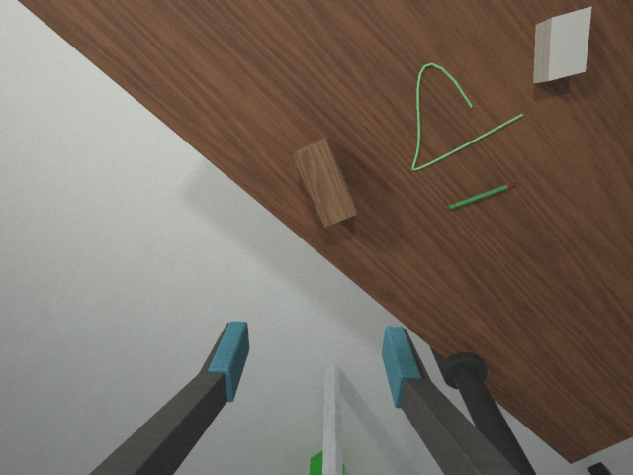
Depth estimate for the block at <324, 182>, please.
405 millimeters
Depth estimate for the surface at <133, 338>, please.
1645 millimeters
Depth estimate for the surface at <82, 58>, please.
1100 millimeters
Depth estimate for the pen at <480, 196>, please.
466 millimeters
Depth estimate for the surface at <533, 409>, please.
657 millimeters
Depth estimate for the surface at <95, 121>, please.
1187 millimeters
